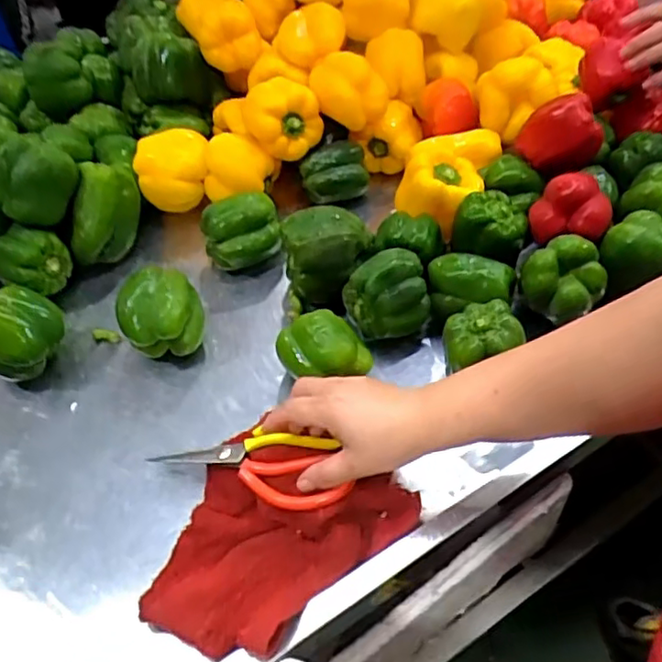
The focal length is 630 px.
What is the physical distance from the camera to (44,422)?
0.605 meters

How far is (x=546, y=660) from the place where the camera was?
3.718 ft

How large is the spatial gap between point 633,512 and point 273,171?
83.5 cm

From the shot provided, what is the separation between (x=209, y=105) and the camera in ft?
2.647

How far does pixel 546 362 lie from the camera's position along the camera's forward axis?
1.434 feet

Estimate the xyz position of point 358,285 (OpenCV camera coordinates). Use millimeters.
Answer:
(28, -45, 622)

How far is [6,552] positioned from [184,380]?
0.215m

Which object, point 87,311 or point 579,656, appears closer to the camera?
point 87,311

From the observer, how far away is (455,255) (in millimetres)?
634

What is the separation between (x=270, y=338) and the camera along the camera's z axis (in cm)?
67.2

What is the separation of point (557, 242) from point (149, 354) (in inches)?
16.56

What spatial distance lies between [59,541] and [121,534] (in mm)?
55

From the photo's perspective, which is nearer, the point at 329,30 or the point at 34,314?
the point at 34,314

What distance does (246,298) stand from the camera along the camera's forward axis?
2.305ft

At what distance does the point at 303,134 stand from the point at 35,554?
513 millimetres

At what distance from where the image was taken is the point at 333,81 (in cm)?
71.0

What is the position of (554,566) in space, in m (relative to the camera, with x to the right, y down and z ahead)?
(0.371, 0.391, 1.040)

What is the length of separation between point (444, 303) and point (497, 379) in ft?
0.645

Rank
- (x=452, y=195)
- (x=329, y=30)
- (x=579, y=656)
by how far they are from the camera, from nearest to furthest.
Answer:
1. (x=452, y=195)
2. (x=329, y=30)
3. (x=579, y=656)

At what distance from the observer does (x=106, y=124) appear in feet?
2.553

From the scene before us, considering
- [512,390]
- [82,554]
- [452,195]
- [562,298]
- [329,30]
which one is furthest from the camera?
[329,30]

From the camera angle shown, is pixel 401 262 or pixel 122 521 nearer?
pixel 122 521

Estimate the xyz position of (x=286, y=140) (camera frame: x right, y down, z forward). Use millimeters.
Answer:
(-51, -219, 719)
